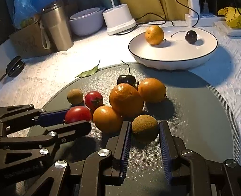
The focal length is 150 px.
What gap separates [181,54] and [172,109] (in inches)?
5.26

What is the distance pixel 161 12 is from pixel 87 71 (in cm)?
34.1

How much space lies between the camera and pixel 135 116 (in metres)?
0.172

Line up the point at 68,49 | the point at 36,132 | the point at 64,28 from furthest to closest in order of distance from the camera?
the point at 68,49 > the point at 64,28 > the point at 36,132

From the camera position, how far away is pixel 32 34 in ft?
1.389

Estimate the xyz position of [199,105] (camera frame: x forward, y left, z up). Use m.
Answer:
(0.168, -0.101, -0.012)

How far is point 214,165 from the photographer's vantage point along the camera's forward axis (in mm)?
64

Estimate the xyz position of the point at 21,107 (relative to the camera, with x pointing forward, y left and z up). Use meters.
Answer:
(0.167, 0.138, -0.015)

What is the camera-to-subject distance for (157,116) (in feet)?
0.587

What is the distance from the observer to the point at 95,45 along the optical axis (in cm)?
41.5

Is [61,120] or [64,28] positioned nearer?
[61,120]

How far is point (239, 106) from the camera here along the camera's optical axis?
14.5 centimetres

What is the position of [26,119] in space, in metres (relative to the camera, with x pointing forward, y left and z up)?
(0.153, 0.118, -0.028)

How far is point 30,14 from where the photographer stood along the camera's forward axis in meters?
0.415

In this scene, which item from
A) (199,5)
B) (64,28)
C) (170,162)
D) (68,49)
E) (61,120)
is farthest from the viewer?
(68,49)

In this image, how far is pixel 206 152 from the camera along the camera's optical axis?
0.413 feet

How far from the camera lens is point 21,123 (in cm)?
15.0

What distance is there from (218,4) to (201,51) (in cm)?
22.1

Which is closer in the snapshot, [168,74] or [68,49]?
[168,74]

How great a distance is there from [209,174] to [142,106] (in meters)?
0.119

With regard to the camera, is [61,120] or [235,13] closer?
[61,120]

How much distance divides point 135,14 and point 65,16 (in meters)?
0.249

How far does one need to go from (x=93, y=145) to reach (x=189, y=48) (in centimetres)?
25.3
